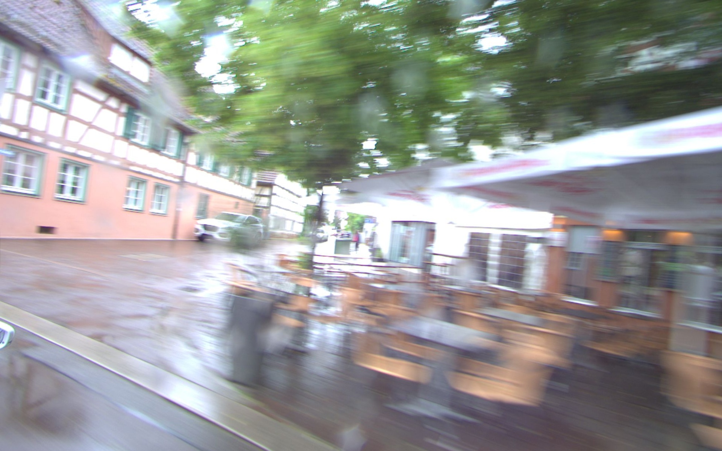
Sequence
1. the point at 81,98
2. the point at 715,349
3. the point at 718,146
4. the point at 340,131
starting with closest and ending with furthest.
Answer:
1. the point at 718,146
2. the point at 340,131
3. the point at 715,349
4. the point at 81,98

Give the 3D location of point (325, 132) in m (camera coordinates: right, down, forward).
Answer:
(-0.38, -1.01, 3.78)

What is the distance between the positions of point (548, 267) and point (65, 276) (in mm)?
11371

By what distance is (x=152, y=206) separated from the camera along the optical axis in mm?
15853

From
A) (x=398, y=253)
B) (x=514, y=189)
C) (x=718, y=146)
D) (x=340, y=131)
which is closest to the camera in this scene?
(x=718, y=146)

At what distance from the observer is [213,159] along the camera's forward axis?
5.38m

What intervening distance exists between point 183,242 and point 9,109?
7717 mm

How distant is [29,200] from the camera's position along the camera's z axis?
1084cm

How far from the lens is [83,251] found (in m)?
10.3

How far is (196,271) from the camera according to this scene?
10.2 metres

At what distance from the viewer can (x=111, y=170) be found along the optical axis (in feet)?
44.4

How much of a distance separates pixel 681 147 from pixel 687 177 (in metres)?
3.24

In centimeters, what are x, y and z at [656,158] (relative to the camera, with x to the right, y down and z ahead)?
(208, -53, 263)

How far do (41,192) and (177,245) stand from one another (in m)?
4.80

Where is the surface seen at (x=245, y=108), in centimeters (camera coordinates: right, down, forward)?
(-98, -102, 309)

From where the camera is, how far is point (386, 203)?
945 centimetres

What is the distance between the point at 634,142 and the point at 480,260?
11936 mm

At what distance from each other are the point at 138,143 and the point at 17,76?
453 centimetres

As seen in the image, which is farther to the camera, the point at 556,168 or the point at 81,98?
the point at 81,98

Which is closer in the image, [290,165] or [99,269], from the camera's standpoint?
[290,165]

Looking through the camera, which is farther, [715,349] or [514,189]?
[715,349]

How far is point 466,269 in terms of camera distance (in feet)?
46.5

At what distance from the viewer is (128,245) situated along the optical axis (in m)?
12.8
